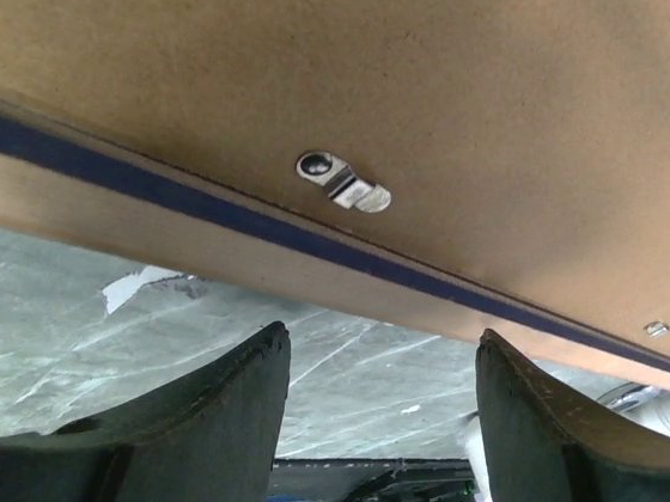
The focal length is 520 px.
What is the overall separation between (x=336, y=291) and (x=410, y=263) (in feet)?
0.07

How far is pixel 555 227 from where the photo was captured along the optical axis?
0.14 meters

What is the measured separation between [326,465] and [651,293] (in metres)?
0.23

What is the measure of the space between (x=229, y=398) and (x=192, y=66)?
0.06 m

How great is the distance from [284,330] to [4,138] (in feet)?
0.25

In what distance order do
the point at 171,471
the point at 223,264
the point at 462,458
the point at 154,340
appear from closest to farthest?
the point at 171,471 < the point at 223,264 < the point at 154,340 < the point at 462,458

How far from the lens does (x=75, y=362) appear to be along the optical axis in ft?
0.53

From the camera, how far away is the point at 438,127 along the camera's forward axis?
96 mm

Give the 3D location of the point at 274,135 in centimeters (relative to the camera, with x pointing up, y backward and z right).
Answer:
(2.0, -9.1, -1.0)

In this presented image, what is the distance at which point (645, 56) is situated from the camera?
90 millimetres

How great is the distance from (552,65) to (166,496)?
9.1 cm

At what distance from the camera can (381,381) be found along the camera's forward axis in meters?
0.24

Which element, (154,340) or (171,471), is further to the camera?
(154,340)

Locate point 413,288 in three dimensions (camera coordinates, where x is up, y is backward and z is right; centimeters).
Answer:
(-1.0, -13.1, 2.0)

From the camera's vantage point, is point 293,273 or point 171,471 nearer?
point 171,471

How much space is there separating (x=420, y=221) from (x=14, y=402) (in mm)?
142

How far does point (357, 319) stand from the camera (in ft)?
0.59

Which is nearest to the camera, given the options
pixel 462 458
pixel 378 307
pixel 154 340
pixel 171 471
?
pixel 171 471

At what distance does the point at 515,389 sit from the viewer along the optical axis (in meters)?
0.08

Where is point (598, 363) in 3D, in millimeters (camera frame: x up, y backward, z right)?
(-53, -229, 124)

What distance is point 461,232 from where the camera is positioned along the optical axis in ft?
0.42

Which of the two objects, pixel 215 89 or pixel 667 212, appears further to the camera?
pixel 667 212

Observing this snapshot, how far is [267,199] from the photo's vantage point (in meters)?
0.10
